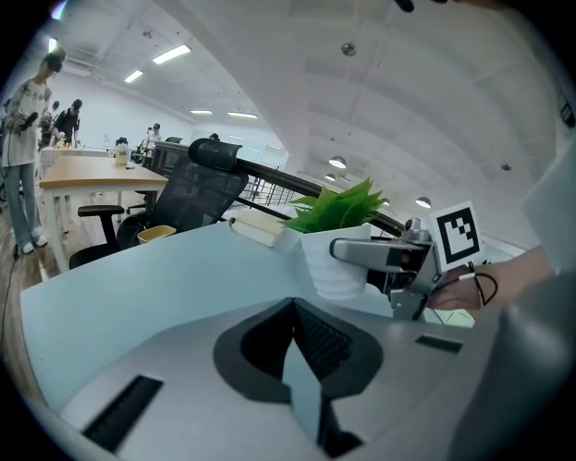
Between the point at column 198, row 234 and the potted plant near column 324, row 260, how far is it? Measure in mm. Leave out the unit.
318
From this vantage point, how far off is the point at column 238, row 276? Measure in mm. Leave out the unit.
249
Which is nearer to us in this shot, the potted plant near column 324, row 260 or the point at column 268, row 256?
potted plant near column 324, row 260
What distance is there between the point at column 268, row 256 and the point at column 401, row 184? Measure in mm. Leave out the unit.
6766
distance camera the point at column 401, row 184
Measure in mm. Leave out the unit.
4704
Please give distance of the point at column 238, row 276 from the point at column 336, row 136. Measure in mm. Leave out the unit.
5385
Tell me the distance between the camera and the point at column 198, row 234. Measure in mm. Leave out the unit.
324
